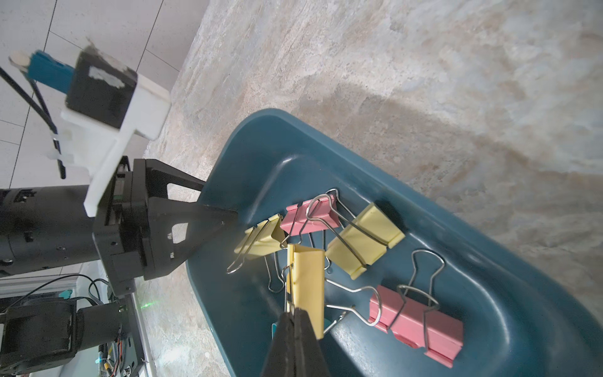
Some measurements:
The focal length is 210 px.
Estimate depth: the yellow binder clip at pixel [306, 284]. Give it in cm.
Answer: 12.8 cm from the camera.
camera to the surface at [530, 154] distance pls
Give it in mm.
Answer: Around 125 mm.
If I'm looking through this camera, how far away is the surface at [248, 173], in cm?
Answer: 21.5 cm, roughly.
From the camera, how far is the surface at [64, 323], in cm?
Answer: Somewhere near 32.6 cm.
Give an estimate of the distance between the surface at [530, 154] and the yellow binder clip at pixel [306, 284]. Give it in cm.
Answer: Just about 15.1 cm.
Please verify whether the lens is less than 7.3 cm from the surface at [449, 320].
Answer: No
